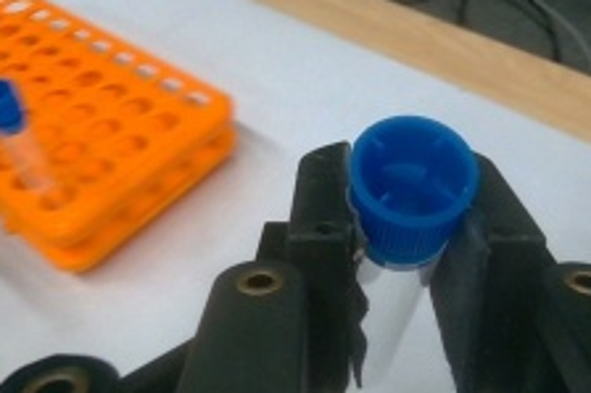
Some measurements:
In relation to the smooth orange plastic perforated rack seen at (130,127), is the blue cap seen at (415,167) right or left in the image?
right
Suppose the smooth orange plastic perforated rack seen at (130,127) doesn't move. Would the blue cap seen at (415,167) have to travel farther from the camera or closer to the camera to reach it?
farther
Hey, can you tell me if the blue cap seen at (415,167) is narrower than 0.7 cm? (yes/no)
no
